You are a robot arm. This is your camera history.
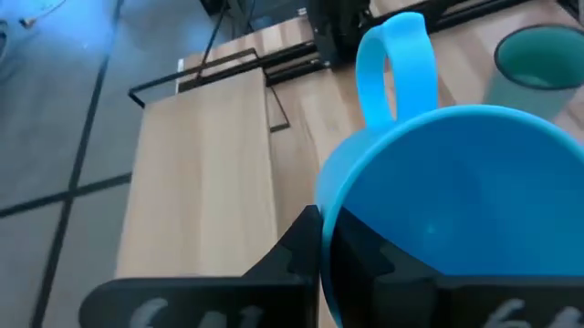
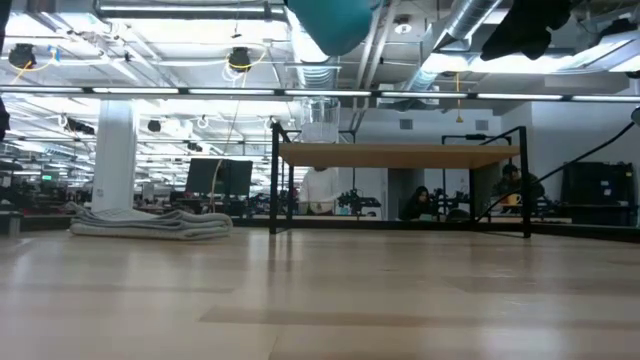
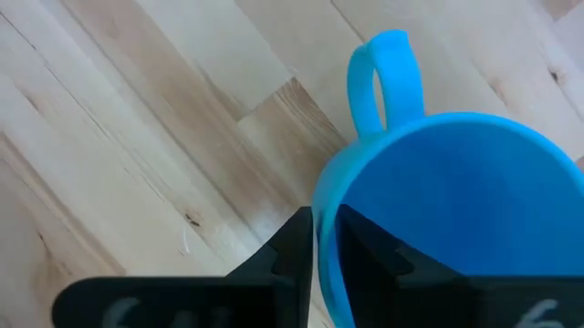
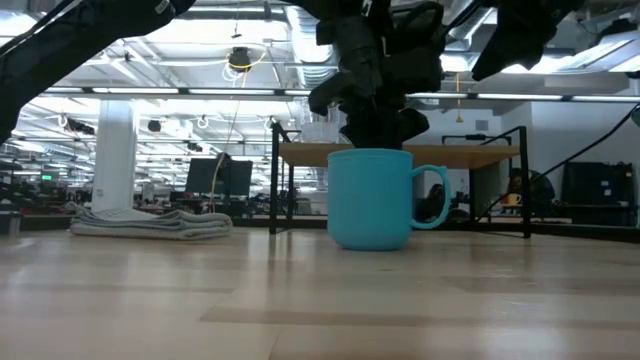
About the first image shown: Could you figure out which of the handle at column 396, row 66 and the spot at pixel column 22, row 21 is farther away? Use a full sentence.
Of the pair the handle at column 396, row 66 and the spot at pixel column 22, row 21, the one farther out is the spot at pixel column 22, row 21.
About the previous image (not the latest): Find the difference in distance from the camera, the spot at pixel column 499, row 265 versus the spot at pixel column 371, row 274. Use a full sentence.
The front-to-back separation from the spot at pixel column 371, row 274 back to the spot at pixel column 499, row 265 is 5.9 cm.
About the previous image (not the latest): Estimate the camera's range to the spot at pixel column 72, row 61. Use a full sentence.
The image puts the spot at pixel column 72, row 61 at a depth of 16.9 cm.
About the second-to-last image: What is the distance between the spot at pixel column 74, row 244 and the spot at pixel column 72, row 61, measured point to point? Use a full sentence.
The spot at pixel column 74, row 244 and the spot at pixel column 72, row 61 sit about 10.8 cm from each other.
